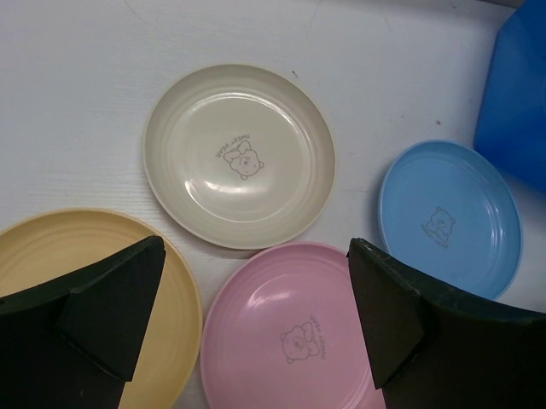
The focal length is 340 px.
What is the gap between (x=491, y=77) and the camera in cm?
46.5

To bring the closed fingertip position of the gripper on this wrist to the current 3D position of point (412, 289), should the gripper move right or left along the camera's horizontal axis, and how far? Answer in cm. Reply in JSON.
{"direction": "right", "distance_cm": 4.3}

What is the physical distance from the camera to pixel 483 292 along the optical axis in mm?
386

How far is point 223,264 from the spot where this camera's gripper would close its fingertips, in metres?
0.19

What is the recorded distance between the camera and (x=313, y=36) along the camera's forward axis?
41.8cm

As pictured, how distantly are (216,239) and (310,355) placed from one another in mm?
148

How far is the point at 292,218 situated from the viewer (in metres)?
0.36

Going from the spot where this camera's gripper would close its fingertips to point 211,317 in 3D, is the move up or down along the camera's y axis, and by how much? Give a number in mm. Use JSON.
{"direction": "down", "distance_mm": 80}

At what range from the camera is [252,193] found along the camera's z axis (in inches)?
13.87

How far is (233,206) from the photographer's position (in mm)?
344

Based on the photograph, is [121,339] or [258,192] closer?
[121,339]

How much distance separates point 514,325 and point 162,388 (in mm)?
296

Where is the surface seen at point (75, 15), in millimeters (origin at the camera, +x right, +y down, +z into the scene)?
(-199, -201, 346)

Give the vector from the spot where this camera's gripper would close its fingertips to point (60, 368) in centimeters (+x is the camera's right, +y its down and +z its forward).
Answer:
(-4.3, 2.1, -7.1)

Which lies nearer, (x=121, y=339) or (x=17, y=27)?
(x=121, y=339)

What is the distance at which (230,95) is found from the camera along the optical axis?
0.37m

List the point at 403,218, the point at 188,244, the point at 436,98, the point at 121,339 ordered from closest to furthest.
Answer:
the point at 121,339, the point at 188,244, the point at 403,218, the point at 436,98

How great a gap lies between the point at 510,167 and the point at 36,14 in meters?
0.58

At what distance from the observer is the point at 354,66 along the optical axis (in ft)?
1.39

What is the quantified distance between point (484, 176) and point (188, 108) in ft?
1.22

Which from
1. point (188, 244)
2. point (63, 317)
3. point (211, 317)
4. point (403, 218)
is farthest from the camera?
point (403, 218)

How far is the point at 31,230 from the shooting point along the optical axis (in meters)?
0.28

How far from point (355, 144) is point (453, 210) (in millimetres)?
149

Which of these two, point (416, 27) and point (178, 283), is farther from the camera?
point (416, 27)

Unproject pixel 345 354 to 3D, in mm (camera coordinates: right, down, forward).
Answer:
(80, 150, 339)

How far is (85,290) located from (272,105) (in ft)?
1.08

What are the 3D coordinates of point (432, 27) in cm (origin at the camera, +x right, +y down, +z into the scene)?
(23.8, -26.0, 47.7)
